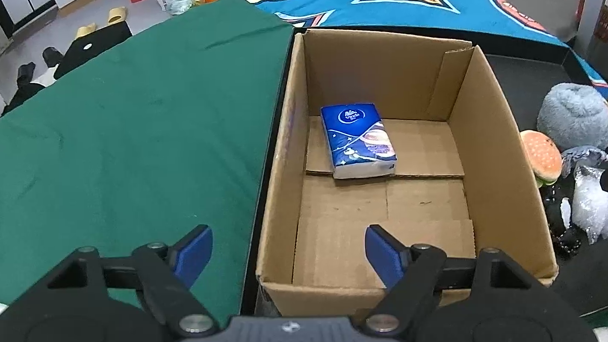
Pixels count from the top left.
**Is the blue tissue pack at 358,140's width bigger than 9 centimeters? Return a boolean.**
False

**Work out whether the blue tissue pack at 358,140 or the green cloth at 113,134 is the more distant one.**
The green cloth

